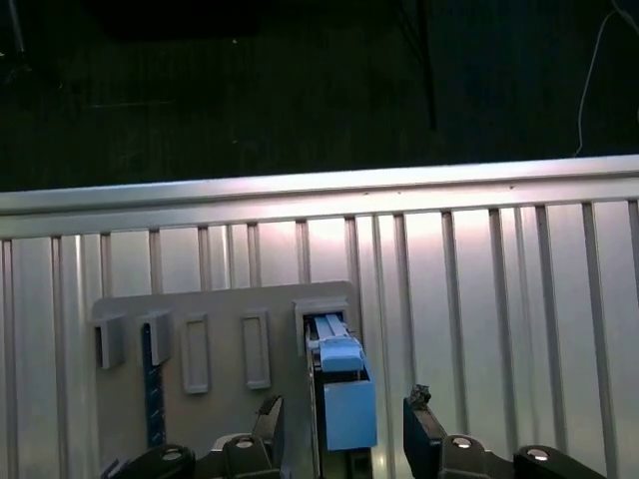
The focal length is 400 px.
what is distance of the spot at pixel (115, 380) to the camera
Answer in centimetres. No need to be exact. 30 centimetres
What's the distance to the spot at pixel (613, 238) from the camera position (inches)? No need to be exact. 13 inches
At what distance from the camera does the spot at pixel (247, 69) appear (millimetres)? 1152 millimetres
